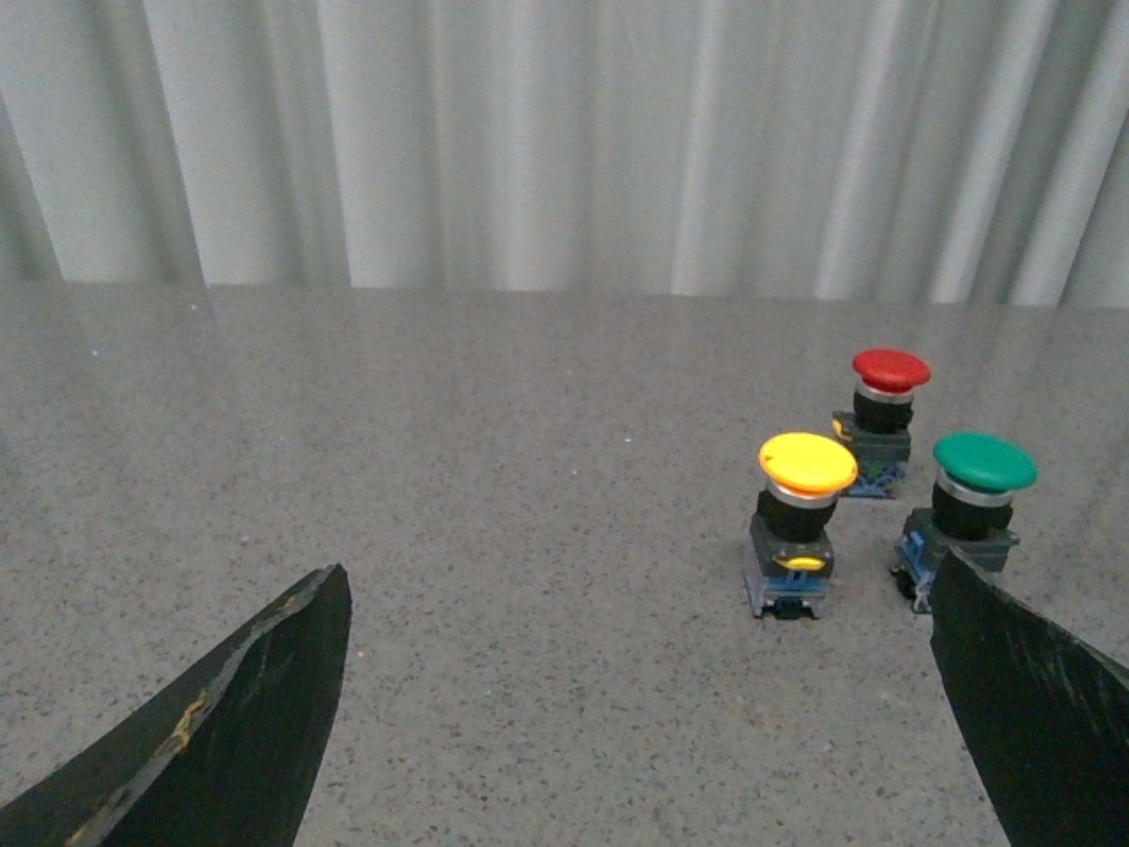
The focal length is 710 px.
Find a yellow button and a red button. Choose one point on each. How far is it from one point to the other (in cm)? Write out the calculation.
Yellow button: at (814, 466), depth ≈ 27.6 cm
Red button: at (895, 371), depth ≈ 35.1 cm
Offset across the image ≈ 8.1 cm
Depth offset = 35.1 - 27.6 = 7.5 cm
Total distance = sqrt(offset across the image^2 + depth offset^2) = sqrt(8.1^2 + 7.5^2) = 11.0 cm
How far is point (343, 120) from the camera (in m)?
0.624
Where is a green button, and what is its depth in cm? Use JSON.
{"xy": [978, 459], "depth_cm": 27.8}
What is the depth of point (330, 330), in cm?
59.4
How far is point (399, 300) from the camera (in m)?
0.668
